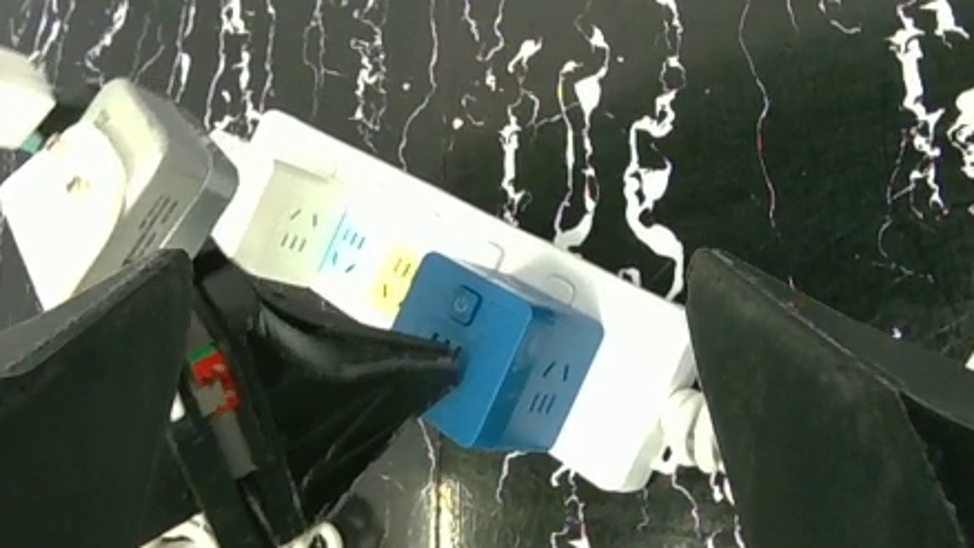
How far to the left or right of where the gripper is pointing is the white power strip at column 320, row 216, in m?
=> Compared with the fingertips, the white power strip at column 320, row 216 sits off to the side by 0.063 m to the left.
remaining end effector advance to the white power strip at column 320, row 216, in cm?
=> Ignoring sideways offset, the white power strip at column 320, row 216 is ahead of the fingertips along the approach axis by 19.1 cm.
